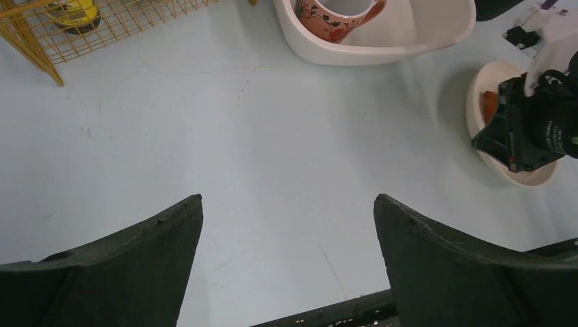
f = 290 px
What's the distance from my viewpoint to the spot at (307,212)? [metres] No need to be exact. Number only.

0.36

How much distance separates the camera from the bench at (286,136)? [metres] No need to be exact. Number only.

0.38

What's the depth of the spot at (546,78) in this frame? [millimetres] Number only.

280

